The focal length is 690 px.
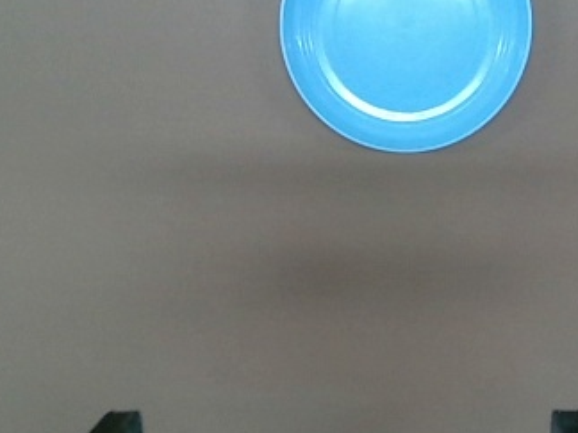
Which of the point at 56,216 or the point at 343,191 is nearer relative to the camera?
the point at 343,191

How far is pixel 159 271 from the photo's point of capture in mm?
638

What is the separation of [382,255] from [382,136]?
11.0 cm

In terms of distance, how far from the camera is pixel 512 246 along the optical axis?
58.6cm

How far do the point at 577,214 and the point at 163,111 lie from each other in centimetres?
36.4

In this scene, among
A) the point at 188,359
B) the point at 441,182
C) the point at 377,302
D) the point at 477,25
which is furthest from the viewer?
the point at 188,359

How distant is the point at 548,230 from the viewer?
0.578 meters

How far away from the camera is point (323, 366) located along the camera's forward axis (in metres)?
0.643

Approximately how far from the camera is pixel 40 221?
2.100ft

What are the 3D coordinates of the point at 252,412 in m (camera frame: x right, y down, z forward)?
(-0.032, 0.181, 0.666)

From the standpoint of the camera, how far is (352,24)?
547 millimetres

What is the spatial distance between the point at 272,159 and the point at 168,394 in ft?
0.804

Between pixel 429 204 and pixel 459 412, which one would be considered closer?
pixel 429 204

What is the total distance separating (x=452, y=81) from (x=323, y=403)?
0.318 meters

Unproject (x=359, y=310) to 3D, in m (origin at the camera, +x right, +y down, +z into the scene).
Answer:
(0.064, 0.084, 0.622)

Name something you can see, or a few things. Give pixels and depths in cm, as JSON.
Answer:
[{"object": "blue plate", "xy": [405, 24], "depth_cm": 54.2}]

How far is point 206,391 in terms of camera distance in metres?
0.666

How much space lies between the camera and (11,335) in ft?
2.219
